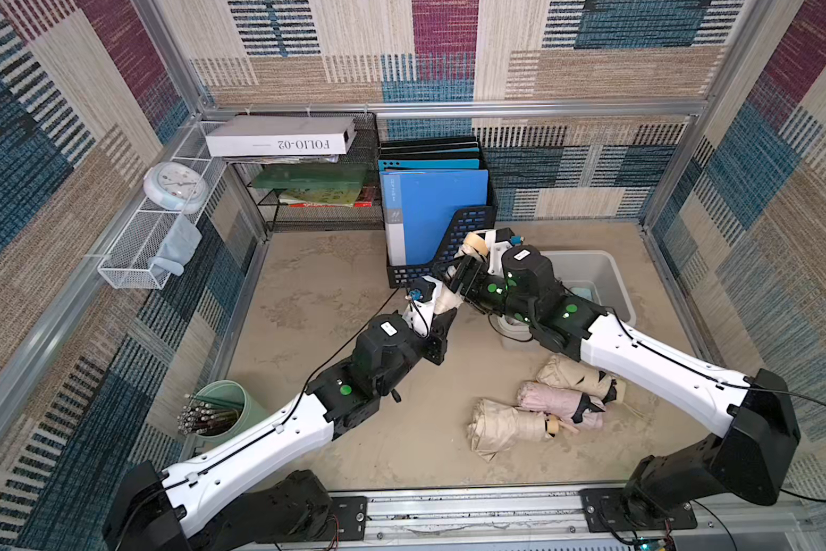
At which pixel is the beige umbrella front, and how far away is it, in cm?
(493, 427), 79.6 cm
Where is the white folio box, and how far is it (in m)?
(243, 133), 0.823 m
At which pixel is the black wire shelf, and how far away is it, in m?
(294, 193), 1.026 m
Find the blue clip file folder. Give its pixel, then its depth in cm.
(420, 207), 94.2 cm
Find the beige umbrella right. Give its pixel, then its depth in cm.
(557, 369), 87.5 cm
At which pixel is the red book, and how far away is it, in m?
(365, 198), 1.038 m
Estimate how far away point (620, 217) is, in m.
1.264
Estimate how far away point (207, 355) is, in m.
0.980
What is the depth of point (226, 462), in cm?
44.6
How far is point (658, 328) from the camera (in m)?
1.005
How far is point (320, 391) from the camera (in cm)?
54.9
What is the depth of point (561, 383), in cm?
86.9
